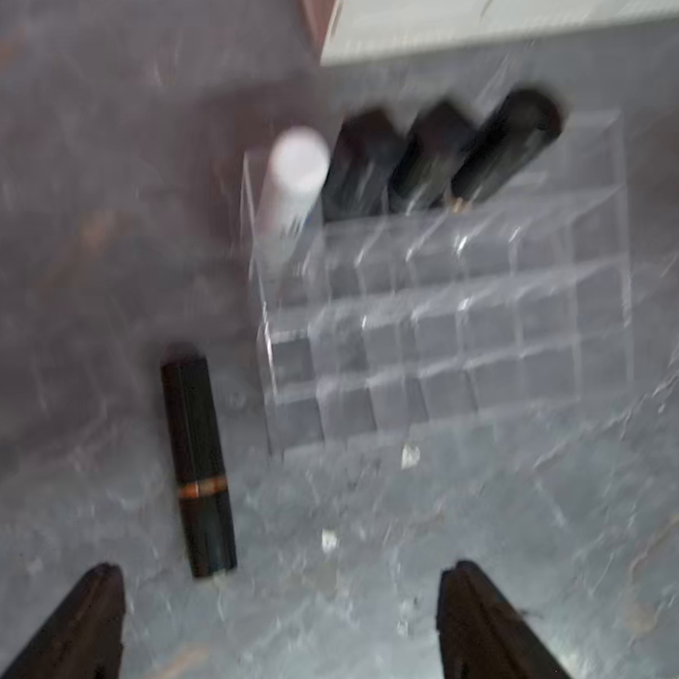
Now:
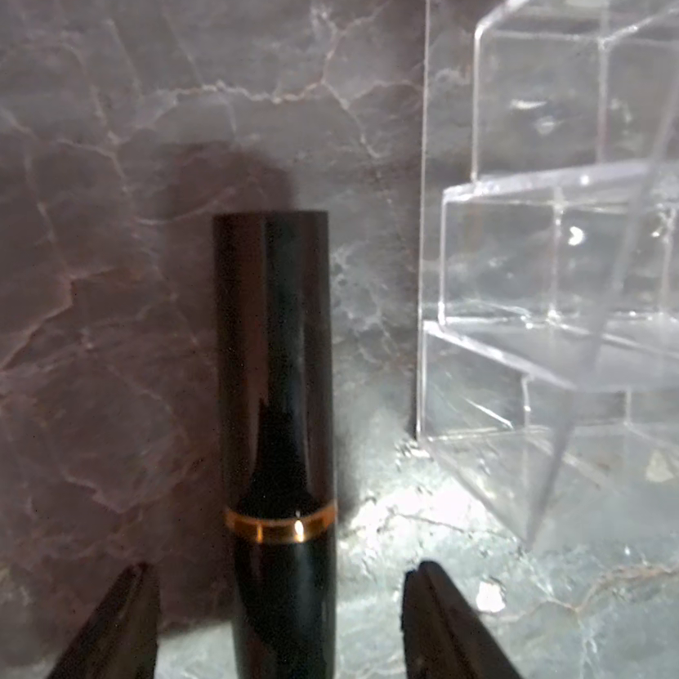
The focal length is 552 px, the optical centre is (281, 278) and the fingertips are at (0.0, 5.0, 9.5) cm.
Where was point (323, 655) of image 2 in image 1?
[228, 549]
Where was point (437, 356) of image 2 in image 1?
[274, 413]
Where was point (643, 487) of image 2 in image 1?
[403, 470]
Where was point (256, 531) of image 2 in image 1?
[187, 493]
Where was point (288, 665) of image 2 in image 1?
[209, 555]
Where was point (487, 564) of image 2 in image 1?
[324, 520]
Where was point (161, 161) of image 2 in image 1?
[140, 349]
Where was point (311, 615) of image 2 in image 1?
[219, 529]
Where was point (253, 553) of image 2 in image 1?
[187, 504]
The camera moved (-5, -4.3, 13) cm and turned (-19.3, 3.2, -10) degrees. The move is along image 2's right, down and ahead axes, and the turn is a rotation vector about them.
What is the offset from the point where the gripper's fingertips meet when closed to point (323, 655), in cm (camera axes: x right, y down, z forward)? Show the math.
Match in image 1: (228, 549)
Lens distortion: small
With the camera's turn undone = (228, 549) rotated by (19.3, -3.2, 10) degrees = (176, 332)
Shift in y = 332 − 655 = -323 px
Pixels from centre = 332 − 278 = 54 px
Depth = (focal length × move down − pixels from centre × move ahead) / shift = (552 × (-4.3) − 54 × 13) / (-323) = (-2373.6 − 702) / (-323) = -3075.6 / (-323) = 9.5 cm
Right of the camera ≈ 0.7 cm
Down from the camera ≈ 6.1 cm
Offset = (right, down, depth) − fingertips = (0.7, 6.1, 9.5) − (0.0, 5.0, 9.5) = (0.7, 1.1, 0.0) cm
Would closing now pinch that exact spot? yes
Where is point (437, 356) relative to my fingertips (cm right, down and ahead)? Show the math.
Match in image 1: (274, 413)
Lens distortion: small
With the camera's turn undone = (274, 413) rotated by (19.3, -3.2, 10) degrees = (237, 219)
Shift in x = 237 − 437 = -200 px
Pixels from centre = 237 − 281 = -44 px
Depth = (focal length × move right − pixels from centre × move ahead) / shift = (552 × (-5) − (-44) × 13) / (-200) = (-2760 − (-572)) / (-200) = -2188 / (-200) = 10.9 cm
Right of the camera = (x − centre x) × depth / focal length = (437 − 281) × 10.9 / 552 = 3.1 cm
Down from the camera = (y − centre y) × depth / focal length = (356 − 278) × 10.9 / 552 = 1.5 cm
Offset = (right, down, depth) − fingertips = (3.1, 1.5, 10.9) − (0.0, 5.0, 9.5) = (3.1, -3.5, 1.4) cm
Would closing now pinch that exact spot? no
